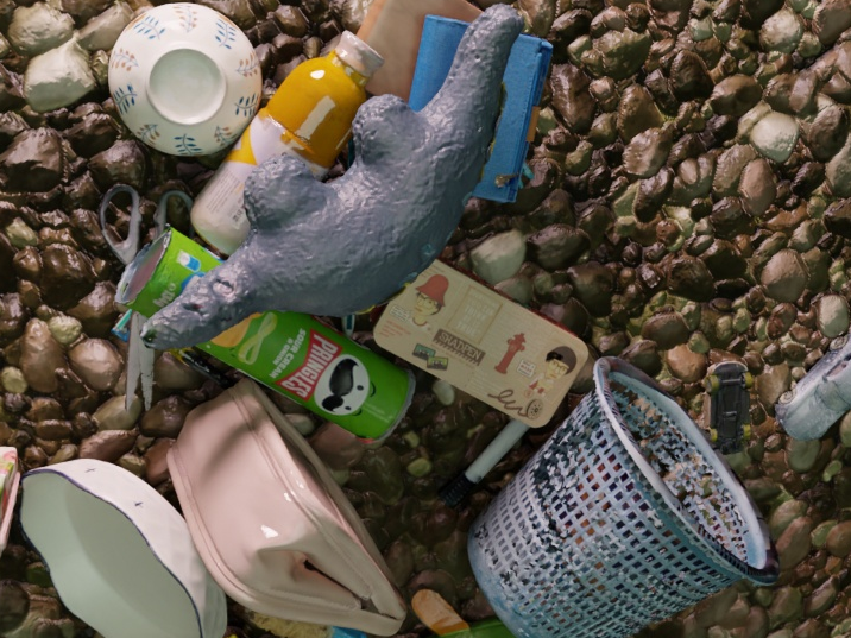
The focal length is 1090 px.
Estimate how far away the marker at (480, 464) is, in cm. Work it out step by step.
Opposite edges: (444, 503), (524, 423)
Physical size parallel to the image plane ≈ 10.1 cm
Size in pixels = √((524 − 444)² + (503 − 423)²) = 113 px
Depth = focal length × physical size ÷ size in pixels = 1090 × 10.1 ÷ 113 = 97.4 cm
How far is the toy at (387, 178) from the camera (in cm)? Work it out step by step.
Opposite edges: (143, 340), (501, 96)
Physical size parallel to the image plane ≈ 31.8 cm
Size in pixels = √((501 − 143)² + (340 − 96)²) = 433 px
Depth = focal length × physical size ÷ size in pixels = 1090 × 31.8 ÷ 433 = 80.1 cm
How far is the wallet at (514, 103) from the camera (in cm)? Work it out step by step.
Opposite edges: (522, 33), (488, 200)
Physical size parallel to the image plane ≈ 13.4 cm
Size in pixels = √((522 − 488)² + (200 − 33)²) = 170 px
Depth = focal length × physical size ÷ size in pixels = 1090 × 13.4 ÷ 170 = 85.9 cm
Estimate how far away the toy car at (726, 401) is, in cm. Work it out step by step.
Opposite edges: (729, 361), (728, 454)
Physical size parallel to the image plane ≈ 8.7 cm
Size in pixels = √((729 − 728)² + (454 − 361)²) = 93 px
Depth = focal length × physical size ÷ size in pixels = 1090 × 8.7 ÷ 93 = 102.0 cm
